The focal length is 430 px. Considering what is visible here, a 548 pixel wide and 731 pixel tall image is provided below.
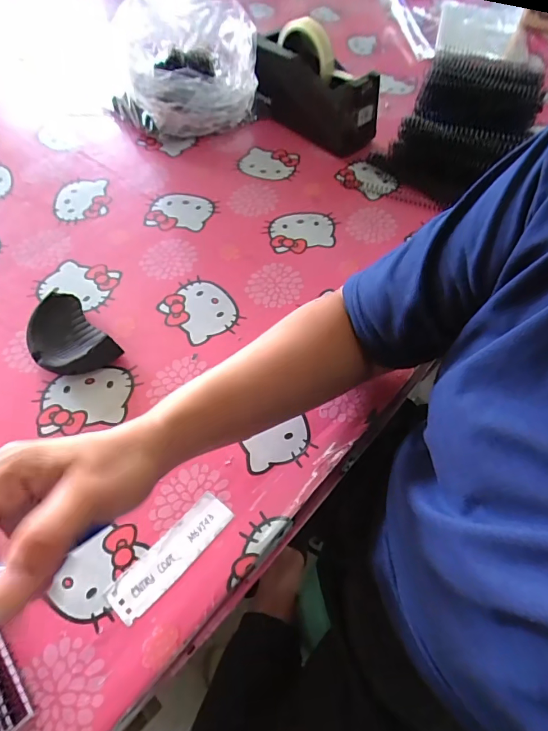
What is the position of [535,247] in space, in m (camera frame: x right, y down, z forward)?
(0.136, -0.061, 0.221)

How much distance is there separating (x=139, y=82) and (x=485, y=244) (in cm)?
55.0

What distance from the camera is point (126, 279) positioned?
48.4 centimetres

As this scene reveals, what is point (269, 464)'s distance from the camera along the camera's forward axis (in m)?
0.377

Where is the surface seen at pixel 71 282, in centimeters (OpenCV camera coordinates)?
(-22.6, -9.2, 47.5)

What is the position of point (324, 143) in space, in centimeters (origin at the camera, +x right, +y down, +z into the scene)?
(7.4, -32.8, 63.0)

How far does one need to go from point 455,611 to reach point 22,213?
0.617 m

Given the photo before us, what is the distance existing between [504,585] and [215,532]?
0.215 meters

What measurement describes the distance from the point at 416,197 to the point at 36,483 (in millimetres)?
552

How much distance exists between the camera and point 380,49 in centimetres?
82.0

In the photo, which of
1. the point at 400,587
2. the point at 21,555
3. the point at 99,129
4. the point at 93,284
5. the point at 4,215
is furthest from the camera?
the point at 99,129

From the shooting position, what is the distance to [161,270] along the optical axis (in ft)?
1.639

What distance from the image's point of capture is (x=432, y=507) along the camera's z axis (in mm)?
267

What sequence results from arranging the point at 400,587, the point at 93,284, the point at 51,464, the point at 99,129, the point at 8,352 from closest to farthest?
1. the point at 51,464
2. the point at 400,587
3. the point at 8,352
4. the point at 93,284
5. the point at 99,129

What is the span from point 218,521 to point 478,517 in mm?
199

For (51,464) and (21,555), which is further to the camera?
(51,464)

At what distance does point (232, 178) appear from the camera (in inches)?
23.02

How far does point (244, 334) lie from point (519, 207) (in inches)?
10.90

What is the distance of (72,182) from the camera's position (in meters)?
0.575

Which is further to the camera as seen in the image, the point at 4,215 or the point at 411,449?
the point at 4,215

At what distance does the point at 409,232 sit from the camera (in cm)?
53.6

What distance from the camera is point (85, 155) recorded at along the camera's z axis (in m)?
0.607

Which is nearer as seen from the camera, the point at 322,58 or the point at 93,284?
the point at 93,284
